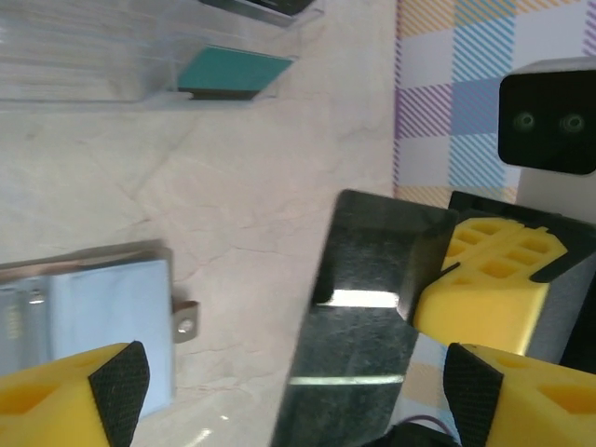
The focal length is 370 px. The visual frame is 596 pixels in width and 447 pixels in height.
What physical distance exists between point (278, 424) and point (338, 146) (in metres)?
0.38

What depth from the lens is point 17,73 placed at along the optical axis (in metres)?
0.17

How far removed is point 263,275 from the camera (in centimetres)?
33.2

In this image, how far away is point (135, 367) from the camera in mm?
87

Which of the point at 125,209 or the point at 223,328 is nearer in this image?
the point at 125,209

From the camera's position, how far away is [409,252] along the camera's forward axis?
4.23 inches

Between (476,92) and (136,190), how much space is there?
572 millimetres

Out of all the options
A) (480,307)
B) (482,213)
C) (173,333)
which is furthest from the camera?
(173,333)

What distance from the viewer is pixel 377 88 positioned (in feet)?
1.75

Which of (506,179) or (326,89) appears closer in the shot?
(326,89)

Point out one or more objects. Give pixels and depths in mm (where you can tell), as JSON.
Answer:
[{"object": "grey-blue card holder", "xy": [98, 312], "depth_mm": 193}, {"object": "clear box", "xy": [112, 56]}, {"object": "teal credit card", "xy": [233, 73], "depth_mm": 229}]

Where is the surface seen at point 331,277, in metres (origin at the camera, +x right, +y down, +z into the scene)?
(0.010, 0.014, 0.095)

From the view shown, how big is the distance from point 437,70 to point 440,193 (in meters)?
0.21

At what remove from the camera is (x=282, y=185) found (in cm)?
34.8

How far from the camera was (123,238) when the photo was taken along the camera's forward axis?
21.5 cm

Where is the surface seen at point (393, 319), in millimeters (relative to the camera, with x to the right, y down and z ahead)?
(31, 30, 113)

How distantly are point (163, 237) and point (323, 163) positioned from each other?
225 mm

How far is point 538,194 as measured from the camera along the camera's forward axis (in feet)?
0.55
